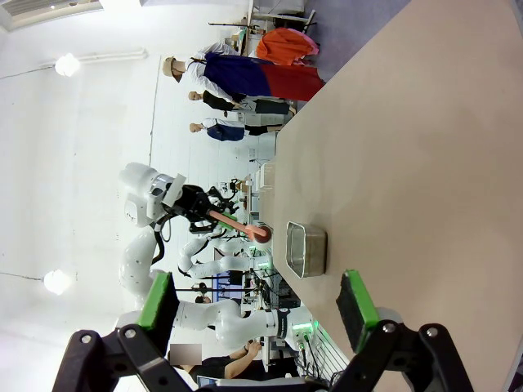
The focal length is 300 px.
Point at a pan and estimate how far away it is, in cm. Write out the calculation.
Pixel: (306, 250)
Opposite edges: (305, 277), (307, 225)
Size in pixels = √((307 - 305)² + (277 - 225)²) = 52 px
Real size ≈ 12.0 cm
Distance from the camera = focal length · real size / size in pixels = 300 · 12.0 / 52 = 69.2 cm
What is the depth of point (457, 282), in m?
0.266
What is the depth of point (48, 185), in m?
3.863
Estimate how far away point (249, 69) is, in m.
2.288
